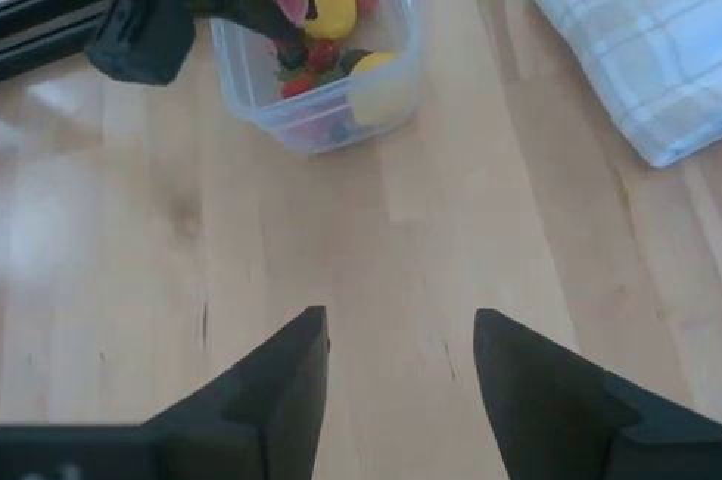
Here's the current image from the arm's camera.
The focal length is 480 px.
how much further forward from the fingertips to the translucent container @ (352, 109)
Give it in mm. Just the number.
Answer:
214
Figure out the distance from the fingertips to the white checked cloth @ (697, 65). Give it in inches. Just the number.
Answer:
10.5
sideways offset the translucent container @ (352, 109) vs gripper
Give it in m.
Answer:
0.013 left
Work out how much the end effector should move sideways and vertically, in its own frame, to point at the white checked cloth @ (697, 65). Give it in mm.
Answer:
178 right, 66 up
